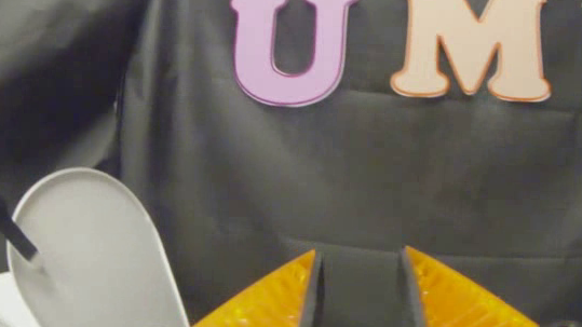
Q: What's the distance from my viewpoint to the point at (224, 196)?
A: 765 mm.
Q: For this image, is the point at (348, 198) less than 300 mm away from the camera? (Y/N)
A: N.
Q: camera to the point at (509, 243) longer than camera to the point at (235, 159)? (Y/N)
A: N.
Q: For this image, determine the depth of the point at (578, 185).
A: 545 mm.
